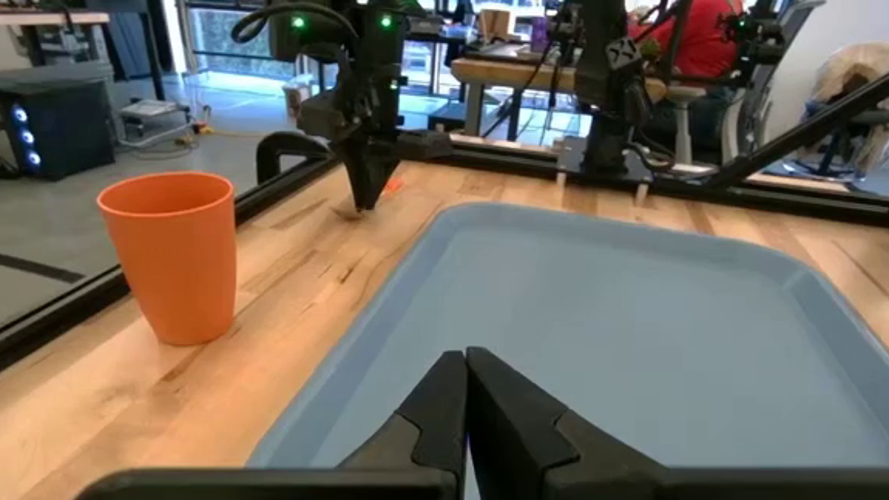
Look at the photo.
The span of the cup along its longest direction is 11.9 centimeters.
The cup appears at a camera distance of 30.6 centimeters.
From the viewpoint of this photo, the tray is 36.8 centimeters away.
